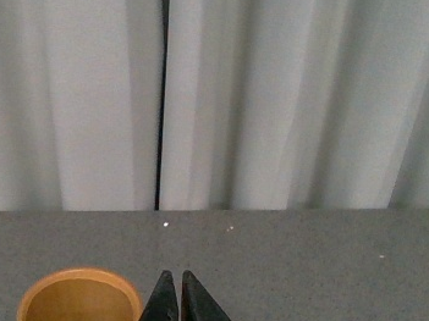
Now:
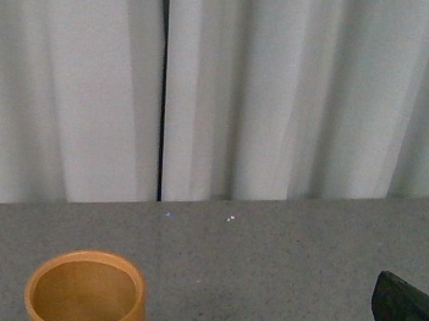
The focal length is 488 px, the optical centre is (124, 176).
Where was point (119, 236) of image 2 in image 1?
[115, 246]
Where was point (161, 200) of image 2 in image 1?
[159, 209]
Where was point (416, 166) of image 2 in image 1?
[418, 176]
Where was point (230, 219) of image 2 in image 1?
[229, 229]
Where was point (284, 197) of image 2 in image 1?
[284, 206]
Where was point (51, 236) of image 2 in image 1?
[47, 245]
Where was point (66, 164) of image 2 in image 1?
[62, 171]
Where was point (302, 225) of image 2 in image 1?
[303, 236]
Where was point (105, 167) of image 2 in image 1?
[102, 175]
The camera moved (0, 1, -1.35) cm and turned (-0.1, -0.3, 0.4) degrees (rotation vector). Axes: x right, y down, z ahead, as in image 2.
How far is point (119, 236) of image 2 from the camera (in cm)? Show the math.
In image 1: (115, 246)
Lens distortion: small
Corrected for the turn = (115, 246) rotated by (0.1, 0.3, -0.4) degrees = (118, 245)
Shift in y = 245 - 236 = 9 px, too small to triangulate
Estimated depth ≈ 59.3 cm
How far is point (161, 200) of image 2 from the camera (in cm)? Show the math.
In image 1: (159, 209)
Lens distortion: small
Corrected for the turn = (159, 209) rotated by (0.1, 0.3, -0.4) degrees = (162, 208)
Shift in y = 208 - 200 = 8 px, too small to triangulate
Estimated depth ≈ 68.1 cm
